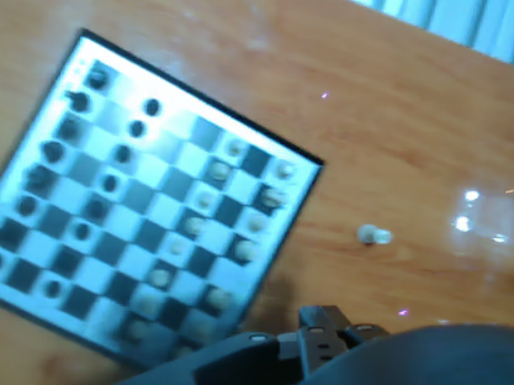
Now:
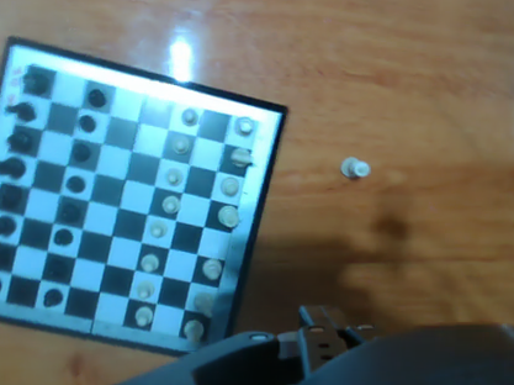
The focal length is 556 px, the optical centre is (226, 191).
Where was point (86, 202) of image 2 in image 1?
[113, 204]
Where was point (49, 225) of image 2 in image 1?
[70, 216]
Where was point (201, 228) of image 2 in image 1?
[216, 257]
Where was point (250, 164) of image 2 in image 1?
[280, 207]
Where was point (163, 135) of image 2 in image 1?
[204, 158]
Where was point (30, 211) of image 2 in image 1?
[55, 198]
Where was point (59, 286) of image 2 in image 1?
[61, 280]
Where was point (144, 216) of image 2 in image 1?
[165, 231]
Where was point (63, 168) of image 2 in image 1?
[100, 164]
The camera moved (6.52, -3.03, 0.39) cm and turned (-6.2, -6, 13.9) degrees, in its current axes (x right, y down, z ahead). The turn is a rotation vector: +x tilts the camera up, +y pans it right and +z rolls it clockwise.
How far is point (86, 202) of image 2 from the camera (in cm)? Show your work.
Same point in image 1: (113, 204)
Lens distortion: small
With the camera's turn undone = (113, 204) rotated by (6.2, 6, -13.9) degrees = (171, 164)
Shift in x = 171 - 86 = 85 px
Pixels from centre = 171 - 226 = -55 px
Depth = (focal length * move right - pixels from centre * move ahead) / shift = (556 * 6.52 - (-55) * 0.39) / 85 = (3625.12 - (-21.45)) / 85 = 3646.57 / 85 = 42.9 cm
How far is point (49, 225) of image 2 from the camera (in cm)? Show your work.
Same point in image 1: (70, 216)
Lens distortion: small
With the camera's turn undone = (70, 216) rotated by (6.2, 6, -13.9) degrees = (134, 185)
Shift in x = 134 - 49 = 85 px
Pixels from centre = 134 - 226 = -92 px
Depth = (focal length * move right - pixels from centre * move ahead) / shift = (556 * 6.52 - (-92) * 0.39) / 85 = (3625.12 - (-35.88)) / 85 = 3661 / 85 = 43.1 cm
